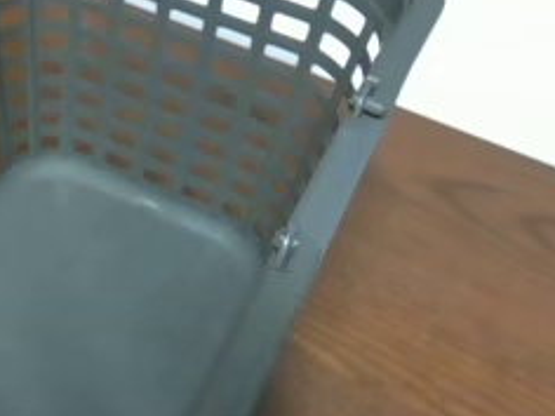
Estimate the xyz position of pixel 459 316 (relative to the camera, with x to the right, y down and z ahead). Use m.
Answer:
(0.143, 0.088, 0.645)

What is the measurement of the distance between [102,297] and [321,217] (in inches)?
11.34

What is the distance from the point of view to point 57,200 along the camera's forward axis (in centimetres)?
58.8

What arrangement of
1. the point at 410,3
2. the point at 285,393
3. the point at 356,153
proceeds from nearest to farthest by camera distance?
the point at 356,153, the point at 410,3, the point at 285,393

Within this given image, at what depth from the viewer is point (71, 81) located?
1.854ft

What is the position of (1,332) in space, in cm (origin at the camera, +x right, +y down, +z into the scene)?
(-18.8, 8.5, 49.7)

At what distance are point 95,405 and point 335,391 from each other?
18.1 centimetres

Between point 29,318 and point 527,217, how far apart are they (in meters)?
0.468

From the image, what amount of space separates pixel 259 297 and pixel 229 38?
295mm

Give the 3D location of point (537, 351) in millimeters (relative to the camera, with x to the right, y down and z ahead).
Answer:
(201, 114, 637)

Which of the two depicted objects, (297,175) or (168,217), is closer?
(297,175)

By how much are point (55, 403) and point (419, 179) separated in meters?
0.421

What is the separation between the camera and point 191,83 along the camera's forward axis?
1.755 ft

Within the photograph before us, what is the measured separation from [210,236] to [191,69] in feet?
0.448

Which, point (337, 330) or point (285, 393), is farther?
point (337, 330)

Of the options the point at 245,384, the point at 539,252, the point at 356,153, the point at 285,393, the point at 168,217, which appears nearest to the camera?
the point at 245,384

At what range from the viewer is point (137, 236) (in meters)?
0.583

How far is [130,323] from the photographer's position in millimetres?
527

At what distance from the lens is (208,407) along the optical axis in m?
0.227

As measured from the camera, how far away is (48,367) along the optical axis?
48.8cm

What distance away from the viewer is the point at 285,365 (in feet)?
1.877

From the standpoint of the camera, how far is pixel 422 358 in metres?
0.605

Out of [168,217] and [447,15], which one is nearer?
[168,217]
